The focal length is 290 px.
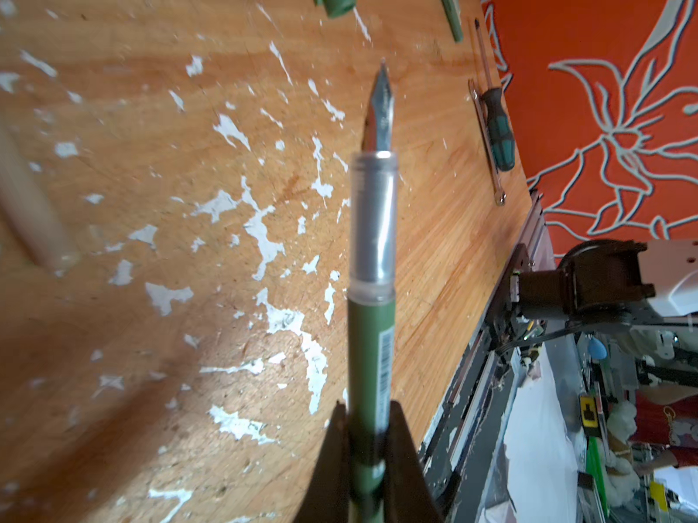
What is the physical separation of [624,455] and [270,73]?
1.513m

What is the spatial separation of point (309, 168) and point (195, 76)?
70 mm

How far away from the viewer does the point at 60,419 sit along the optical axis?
0.332ft

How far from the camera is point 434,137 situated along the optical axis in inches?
11.80

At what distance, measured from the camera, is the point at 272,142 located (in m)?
0.165

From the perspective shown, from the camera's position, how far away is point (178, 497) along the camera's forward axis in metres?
0.121

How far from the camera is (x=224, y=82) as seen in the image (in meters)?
0.148

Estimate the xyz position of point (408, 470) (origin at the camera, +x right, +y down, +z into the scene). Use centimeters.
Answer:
(1.3, 4.1, 6.3)

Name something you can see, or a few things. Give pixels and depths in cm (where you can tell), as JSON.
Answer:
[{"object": "green pen", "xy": [371, 290]}, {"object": "screwdriver", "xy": [497, 131], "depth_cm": 39.3}]

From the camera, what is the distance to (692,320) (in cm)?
27.3

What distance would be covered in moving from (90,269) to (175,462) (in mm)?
76

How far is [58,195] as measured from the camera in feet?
0.344

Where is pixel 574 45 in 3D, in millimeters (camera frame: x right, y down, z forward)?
(390, -350, 478)

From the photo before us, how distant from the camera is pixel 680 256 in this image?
0.268 m

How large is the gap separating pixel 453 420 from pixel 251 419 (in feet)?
0.681

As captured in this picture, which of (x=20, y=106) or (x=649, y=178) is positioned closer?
(x=20, y=106)

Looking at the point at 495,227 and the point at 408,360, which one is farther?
the point at 495,227

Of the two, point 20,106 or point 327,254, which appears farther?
point 327,254
